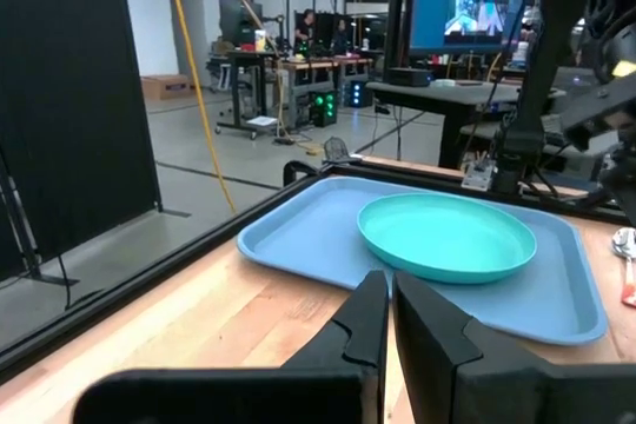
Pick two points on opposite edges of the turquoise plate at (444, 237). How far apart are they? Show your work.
Real span ≈ 23.9 cm
Edge pixels: (359, 228), (534, 250)
Apparent span = √((534 − 359)² + (250 − 228)²) = 176 px
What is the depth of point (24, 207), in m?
1.758
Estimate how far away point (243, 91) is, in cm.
470.6
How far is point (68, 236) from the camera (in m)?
1.972
